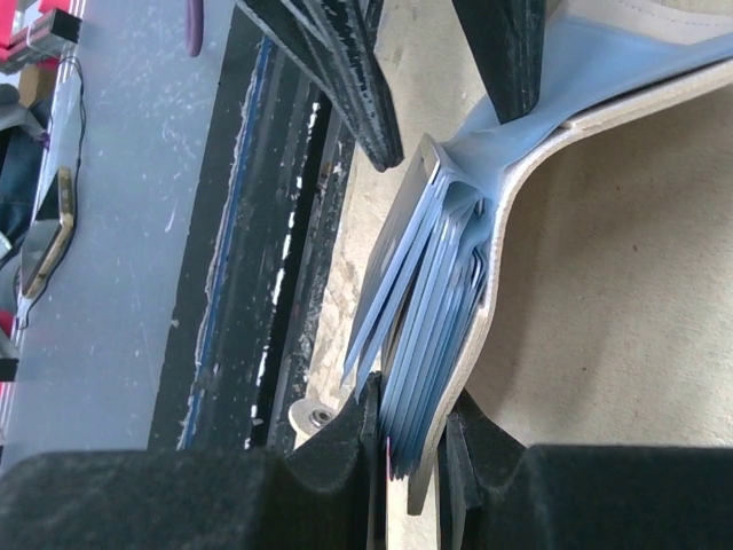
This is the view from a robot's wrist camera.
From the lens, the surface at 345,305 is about 23.7 cm away.
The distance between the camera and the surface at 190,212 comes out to 35.1 cm.
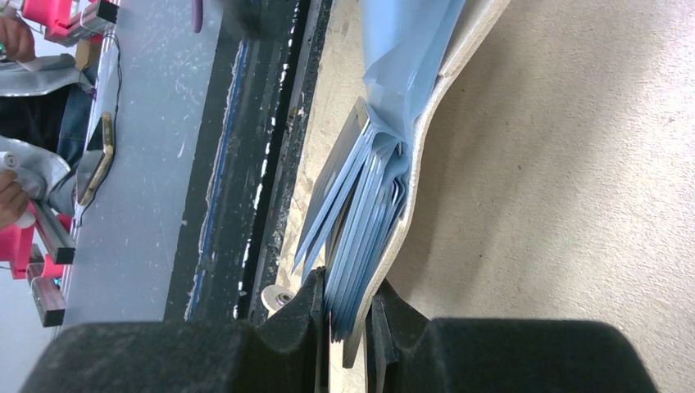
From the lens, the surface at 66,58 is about 89.0 cm away.
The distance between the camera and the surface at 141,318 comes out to 38.0 cm.
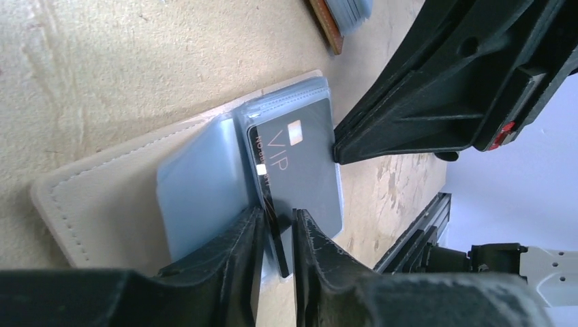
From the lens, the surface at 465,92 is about 15.9 cm away.
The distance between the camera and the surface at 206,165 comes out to 12.5 cm.
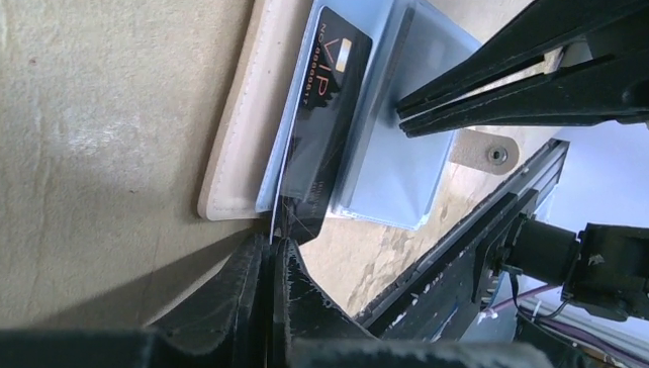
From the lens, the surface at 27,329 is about 9.9 cm away.
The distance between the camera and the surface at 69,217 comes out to 9.9 cm.
